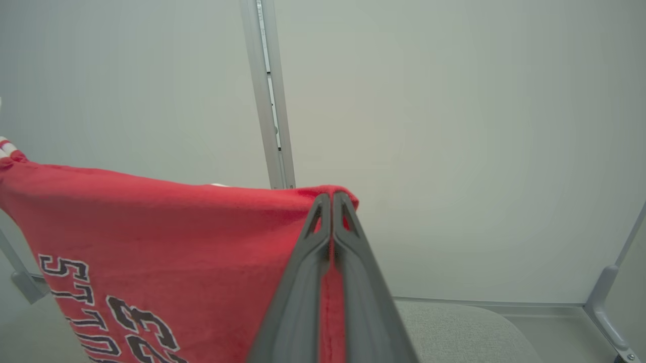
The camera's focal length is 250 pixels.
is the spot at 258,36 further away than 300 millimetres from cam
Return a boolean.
True
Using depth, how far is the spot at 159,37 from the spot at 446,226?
Around 960 millimetres.
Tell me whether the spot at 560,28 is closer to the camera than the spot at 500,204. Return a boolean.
True
